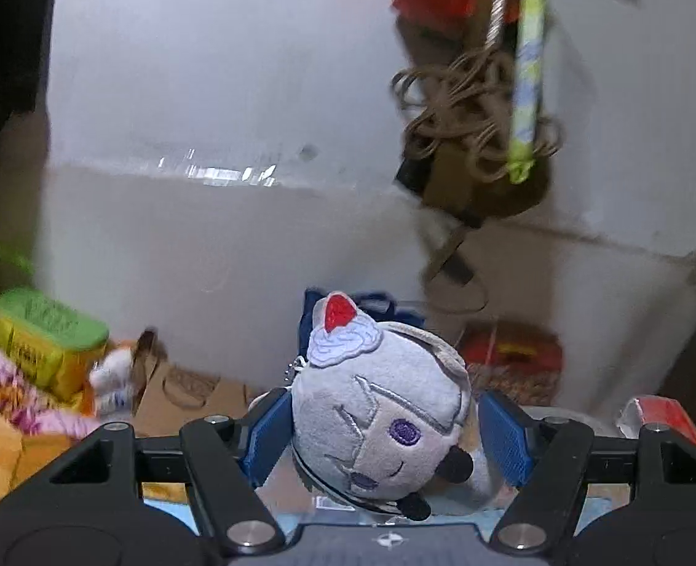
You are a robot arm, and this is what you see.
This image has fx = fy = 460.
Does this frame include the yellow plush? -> no
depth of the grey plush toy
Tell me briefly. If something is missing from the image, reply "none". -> Roughly 13 cm.
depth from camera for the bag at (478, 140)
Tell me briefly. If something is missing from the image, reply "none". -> Estimated at 68 cm.
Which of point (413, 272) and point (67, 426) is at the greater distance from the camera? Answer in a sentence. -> That would be point (413, 272).
